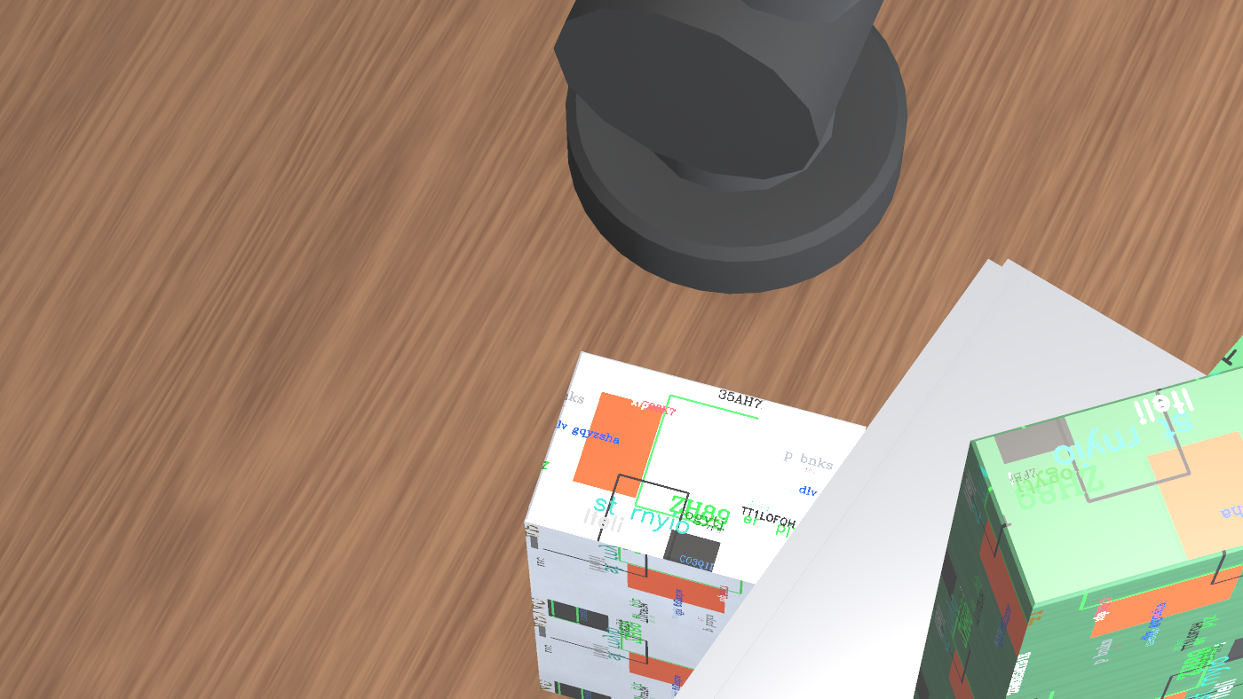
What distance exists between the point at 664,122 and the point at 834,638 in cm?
30.2

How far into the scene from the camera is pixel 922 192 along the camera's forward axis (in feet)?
4.081

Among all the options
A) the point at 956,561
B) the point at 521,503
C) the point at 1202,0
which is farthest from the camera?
the point at 1202,0

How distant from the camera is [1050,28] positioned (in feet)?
4.181

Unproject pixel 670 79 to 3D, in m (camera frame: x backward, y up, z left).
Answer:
(-1.110, 0.093, -0.017)

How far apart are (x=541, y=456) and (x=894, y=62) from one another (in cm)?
20.4

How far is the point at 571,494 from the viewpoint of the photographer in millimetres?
1016

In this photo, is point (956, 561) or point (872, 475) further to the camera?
point (872, 475)

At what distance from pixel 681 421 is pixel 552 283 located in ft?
0.697

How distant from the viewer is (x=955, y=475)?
35.73 inches

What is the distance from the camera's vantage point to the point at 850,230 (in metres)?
1.208

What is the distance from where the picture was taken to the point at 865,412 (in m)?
1.204

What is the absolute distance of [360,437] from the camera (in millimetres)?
1202

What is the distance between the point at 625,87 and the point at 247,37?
0.698 feet

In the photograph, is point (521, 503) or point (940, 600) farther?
point (521, 503)

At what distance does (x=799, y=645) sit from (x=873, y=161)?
0.360 metres

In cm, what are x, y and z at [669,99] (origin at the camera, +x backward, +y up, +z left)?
(-112.3, 8.7, -1.7)

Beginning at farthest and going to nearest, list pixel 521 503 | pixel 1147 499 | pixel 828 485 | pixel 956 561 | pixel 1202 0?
1. pixel 1202 0
2. pixel 521 503
3. pixel 828 485
4. pixel 956 561
5. pixel 1147 499

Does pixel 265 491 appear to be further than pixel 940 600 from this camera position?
Yes

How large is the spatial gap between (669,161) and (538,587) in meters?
0.210

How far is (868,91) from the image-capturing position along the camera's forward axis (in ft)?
4.012

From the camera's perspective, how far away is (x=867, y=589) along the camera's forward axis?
89.3cm

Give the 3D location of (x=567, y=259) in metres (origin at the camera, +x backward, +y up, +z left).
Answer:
(-1.233, 0.034, 0.021)
